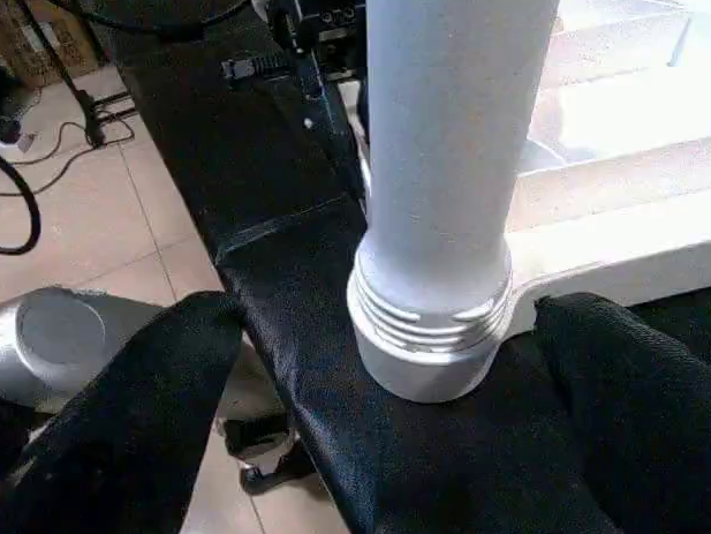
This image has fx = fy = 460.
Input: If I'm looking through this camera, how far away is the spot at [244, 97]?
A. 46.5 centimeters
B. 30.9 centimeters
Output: B. 30.9 centimeters
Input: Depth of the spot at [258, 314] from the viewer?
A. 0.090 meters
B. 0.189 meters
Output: B. 0.189 meters
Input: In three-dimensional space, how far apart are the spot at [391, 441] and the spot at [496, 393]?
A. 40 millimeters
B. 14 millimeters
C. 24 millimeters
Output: A. 40 millimeters
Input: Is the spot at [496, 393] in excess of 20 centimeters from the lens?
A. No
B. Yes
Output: A. No
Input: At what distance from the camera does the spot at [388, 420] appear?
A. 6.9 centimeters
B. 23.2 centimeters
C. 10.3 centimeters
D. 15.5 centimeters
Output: D. 15.5 centimeters
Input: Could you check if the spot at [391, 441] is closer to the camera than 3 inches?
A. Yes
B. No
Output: B. No
